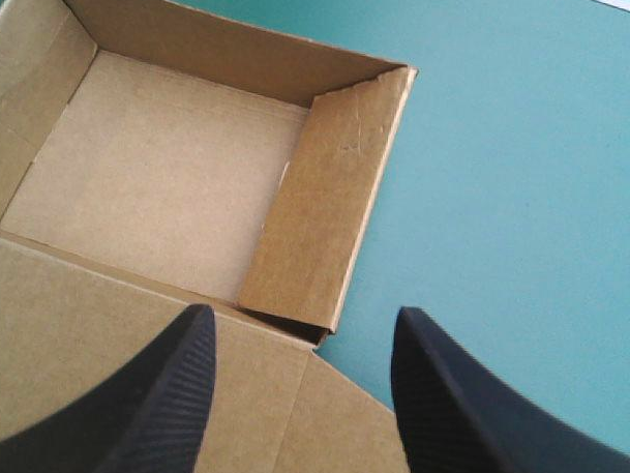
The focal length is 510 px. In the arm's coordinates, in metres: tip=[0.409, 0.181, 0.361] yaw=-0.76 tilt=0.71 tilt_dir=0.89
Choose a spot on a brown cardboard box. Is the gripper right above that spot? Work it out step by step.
Brown cardboard box: at (171, 154)
Where the gripper would land: (315, 369)
Offset right in the picture ~ -0.122 m
Offset up in the picture ~ 0.171 m
Picture right, in the arm's axes = (cos(yaw), sin(yaw)) = (cos(-0.76), sin(-0.76)) = (0.725, -0.689)
Picture up, in the arm's axes = (-sin(yaw), cos(yaw)) = (0.689, 0.725)
Move = offset right * picture right + offset up * picture up = -0.122 * (0.725, -0.689) + 0.171 * (0.689, 0.725) = (0.029, 0.208) m
Goal = tip + move = (0.409, 0.181) + (0.029, 0.208) = (0.438, 0.389) m
Length of the move = sqrt(0.029**2 + 0.208**2) = 0.210 m
Lined up (within 0.02 m)? 0.210 >= 0.02, so no
